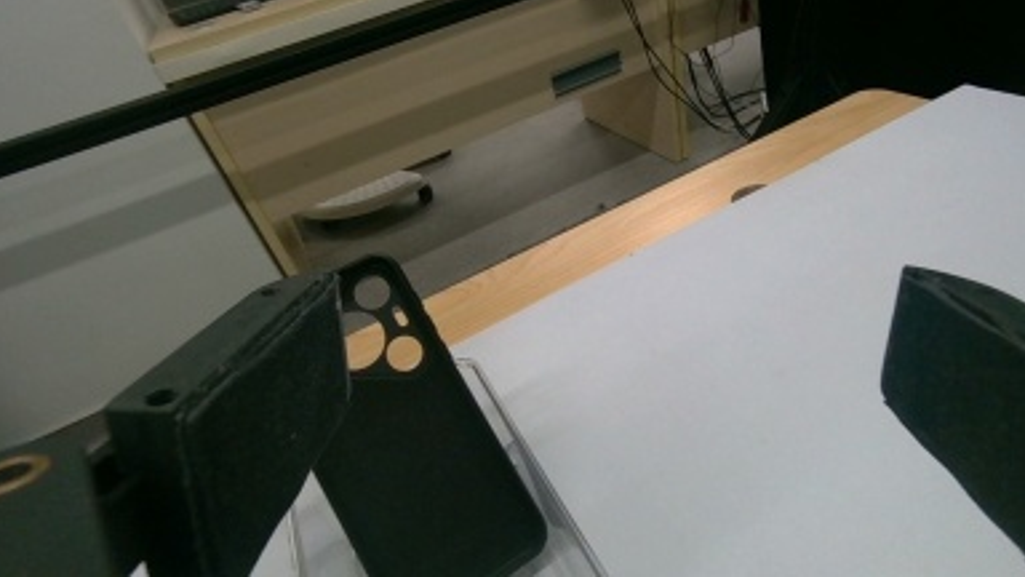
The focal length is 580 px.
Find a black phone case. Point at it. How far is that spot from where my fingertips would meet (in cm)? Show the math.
Where the fingertips would meet: pixel (600, 294), depth: about 11.4 cm
Black phone case: pixel (431, 500), depth: about 27.1 cm
Forward = object depth - fingertip depth = 27.1 - 11.4 = 15.7 cm
Right of the fingertips: about -6.6 cm
Down from the fingertips: about 10.7 cm
Distance = sqrt(forward^2 + right^2 + down^2) = sqrt(15.7^2 + (-6.6)^2 + 10.7^2) = 20.1 cm
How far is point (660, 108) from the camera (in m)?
1.800
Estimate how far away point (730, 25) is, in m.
1.698
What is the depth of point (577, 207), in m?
1.745
